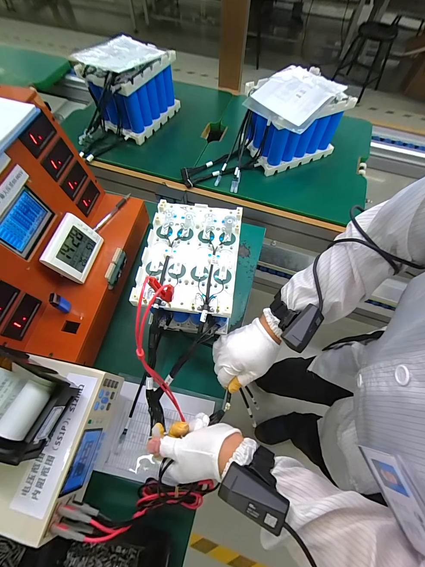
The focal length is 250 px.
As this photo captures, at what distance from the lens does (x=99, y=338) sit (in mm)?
524

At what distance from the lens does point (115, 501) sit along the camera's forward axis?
0.428 m

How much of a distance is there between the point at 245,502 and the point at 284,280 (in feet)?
2.706

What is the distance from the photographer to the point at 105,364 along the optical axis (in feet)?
1.739

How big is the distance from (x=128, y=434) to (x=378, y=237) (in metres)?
0.542

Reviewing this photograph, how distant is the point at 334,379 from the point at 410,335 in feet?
1.111

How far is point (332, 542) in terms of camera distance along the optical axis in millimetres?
246

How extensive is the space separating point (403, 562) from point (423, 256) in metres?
0.322

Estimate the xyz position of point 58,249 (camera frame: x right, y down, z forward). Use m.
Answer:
(-0.288, -0.063, 0.461)

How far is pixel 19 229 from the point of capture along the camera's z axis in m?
0.428

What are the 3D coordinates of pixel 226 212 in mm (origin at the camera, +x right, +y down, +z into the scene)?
(30, -150, 517)

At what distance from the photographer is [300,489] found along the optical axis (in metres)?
0.287

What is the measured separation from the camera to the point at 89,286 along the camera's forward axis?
0.515 m

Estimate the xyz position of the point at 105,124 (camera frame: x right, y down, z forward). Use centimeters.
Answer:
(-34.1, -50.5, 78.3)

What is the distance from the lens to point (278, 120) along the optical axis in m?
0.589

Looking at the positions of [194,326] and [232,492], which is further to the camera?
[194,326]

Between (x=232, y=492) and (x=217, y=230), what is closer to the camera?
(x=232, y=492)

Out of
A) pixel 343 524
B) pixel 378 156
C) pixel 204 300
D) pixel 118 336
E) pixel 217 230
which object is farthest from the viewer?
pixel 378 156

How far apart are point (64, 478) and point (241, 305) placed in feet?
1.408

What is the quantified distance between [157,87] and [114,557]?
3.538 feet

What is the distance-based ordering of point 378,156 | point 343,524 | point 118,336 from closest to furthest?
point 343,524
point 118,336
point 378,156

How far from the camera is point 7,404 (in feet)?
1.195

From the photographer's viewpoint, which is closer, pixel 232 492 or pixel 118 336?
pixel 232 492
